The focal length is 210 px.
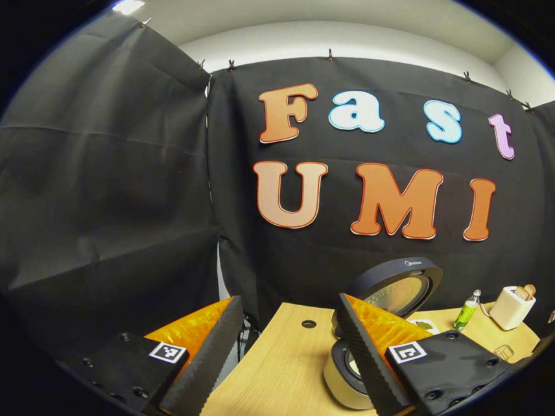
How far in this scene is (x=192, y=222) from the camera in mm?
886

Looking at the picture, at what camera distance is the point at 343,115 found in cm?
79.4

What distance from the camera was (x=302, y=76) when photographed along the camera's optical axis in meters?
0.849

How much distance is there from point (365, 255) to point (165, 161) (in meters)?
0.939

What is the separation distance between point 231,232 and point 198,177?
35.5cm

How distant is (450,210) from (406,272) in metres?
0.636

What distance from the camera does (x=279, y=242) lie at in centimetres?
94.2

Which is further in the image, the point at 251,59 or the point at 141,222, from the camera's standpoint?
the point at 251,59

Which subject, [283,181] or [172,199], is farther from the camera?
[283,181]

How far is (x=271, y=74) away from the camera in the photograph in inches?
35.63

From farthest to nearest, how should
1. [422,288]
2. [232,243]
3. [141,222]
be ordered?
[232,243]
[141,222]
[422,288]

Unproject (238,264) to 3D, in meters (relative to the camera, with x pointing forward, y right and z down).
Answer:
(1.054, -0.208, 0.338)

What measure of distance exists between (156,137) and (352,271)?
3.393 feet

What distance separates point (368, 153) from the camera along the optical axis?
0.764 m

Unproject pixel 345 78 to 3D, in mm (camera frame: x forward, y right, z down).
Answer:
(777, 315, -714)

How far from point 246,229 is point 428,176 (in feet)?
2.945

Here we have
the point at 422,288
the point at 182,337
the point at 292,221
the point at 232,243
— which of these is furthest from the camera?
the point at 232,243

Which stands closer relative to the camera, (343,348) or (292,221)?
(343,348)

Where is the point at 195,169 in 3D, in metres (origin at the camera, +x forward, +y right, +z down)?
(0.936, -0.400, -0.212)

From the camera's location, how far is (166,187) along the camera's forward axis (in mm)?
749

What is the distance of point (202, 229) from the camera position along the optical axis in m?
0.927

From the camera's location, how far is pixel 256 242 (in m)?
1.040

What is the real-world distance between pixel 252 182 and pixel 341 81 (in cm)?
72.5
